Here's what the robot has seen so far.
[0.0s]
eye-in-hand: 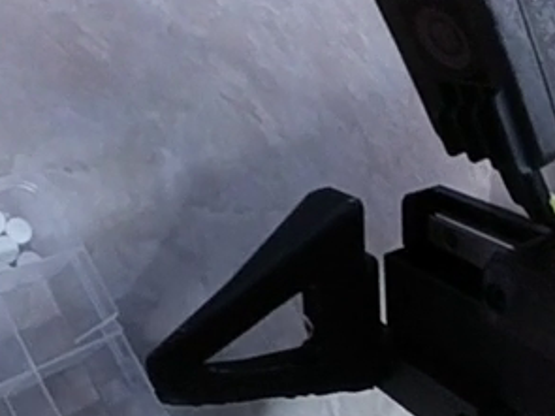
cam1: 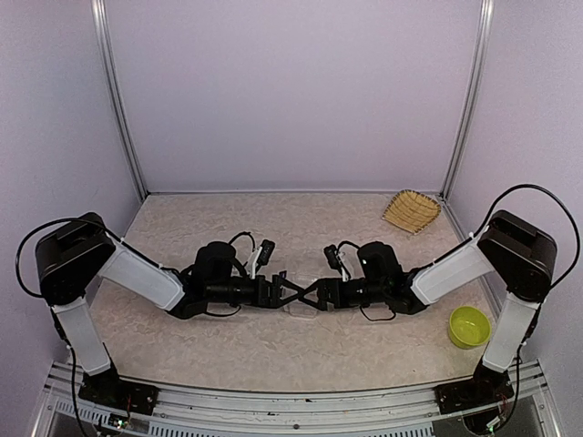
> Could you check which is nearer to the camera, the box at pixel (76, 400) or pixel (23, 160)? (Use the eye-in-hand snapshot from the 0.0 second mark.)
box at pixel (76, 400)
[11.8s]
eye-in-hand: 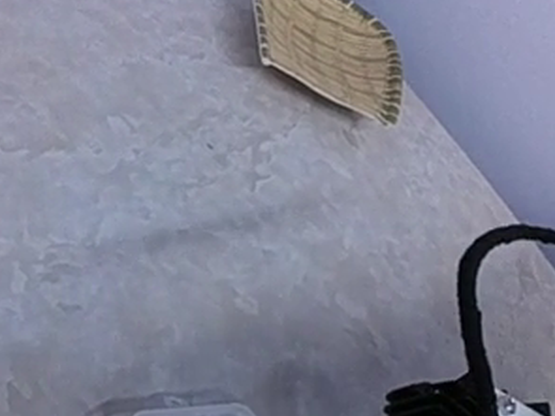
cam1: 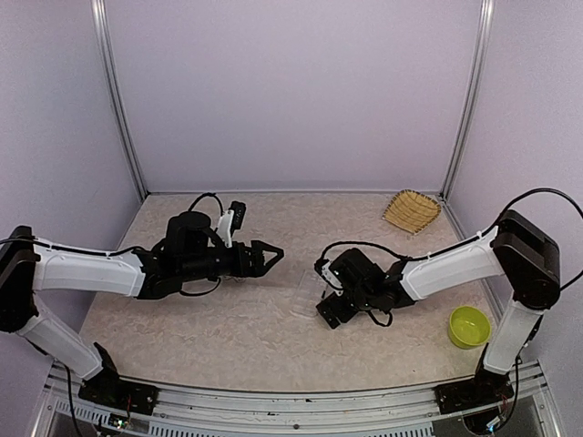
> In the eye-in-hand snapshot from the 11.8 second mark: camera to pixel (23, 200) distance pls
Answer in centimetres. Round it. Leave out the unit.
33
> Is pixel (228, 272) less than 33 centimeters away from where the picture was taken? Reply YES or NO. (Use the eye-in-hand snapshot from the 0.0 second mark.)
YES
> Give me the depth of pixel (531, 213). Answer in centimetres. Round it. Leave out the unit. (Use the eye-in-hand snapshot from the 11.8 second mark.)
72
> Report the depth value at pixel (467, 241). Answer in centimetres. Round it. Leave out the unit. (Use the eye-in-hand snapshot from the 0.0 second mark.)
18
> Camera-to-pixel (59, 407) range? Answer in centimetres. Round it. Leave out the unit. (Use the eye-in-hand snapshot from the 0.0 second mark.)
17
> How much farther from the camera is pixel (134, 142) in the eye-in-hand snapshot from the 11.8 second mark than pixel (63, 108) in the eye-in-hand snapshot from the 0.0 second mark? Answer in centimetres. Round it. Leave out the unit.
18
